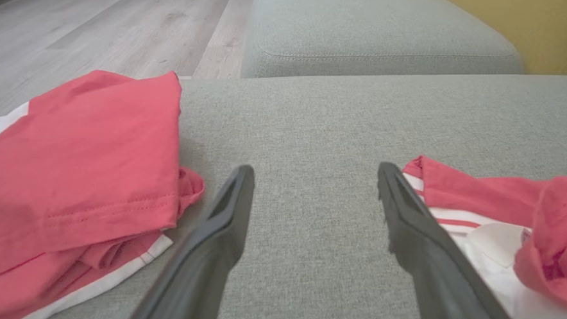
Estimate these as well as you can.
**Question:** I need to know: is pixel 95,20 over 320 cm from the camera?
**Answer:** No

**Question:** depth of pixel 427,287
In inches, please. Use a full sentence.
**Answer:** From the lens, pixel 427,287 is about 2.8 in away.

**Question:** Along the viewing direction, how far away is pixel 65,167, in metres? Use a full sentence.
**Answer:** The depth of pixel 65,167 is 0.197 m.

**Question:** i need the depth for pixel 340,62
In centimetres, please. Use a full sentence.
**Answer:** The range from the camera to pixel 340,62 is 55.4 cm.

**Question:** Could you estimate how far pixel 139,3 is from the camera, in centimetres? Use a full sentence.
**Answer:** Pixel 139,3 has a depth from the camera of 212.9 cm.

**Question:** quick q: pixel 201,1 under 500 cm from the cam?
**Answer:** Yes

